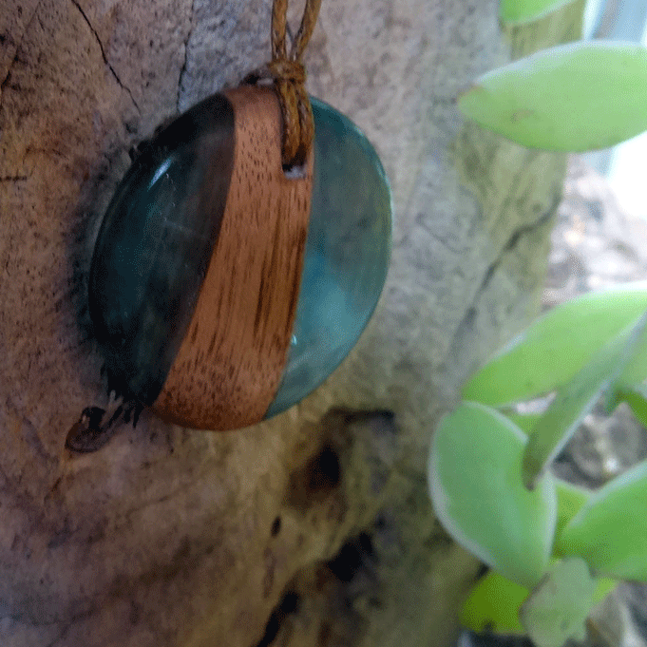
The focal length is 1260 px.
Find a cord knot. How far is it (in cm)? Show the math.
Location: (293, 110)
Endpoints: (287, 59), (299, 164)
Size in pixels = sqrt((299 - 287)^2 + (164 - 59)^2) = 106 px
Actual size: about 1.1 cm
Depth = focal length * actual size / size in pixels = 1260 * 1.1 / 106 = 13.1 cm
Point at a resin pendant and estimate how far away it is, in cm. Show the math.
Location: (239, 263)
Endpoints: (157, 411), (328, 106)
Size in pixels = sqrt((328 - 157)^2 + (411 - 106)^2) = 350 px
Actual size: about 3.6 cm
Depth = focal length * actual size / size in pixels = 1260 * 3.6 / 350 = 13.0 cm
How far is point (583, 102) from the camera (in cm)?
15.9
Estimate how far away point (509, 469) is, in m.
0.164
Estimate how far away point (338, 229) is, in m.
0.132
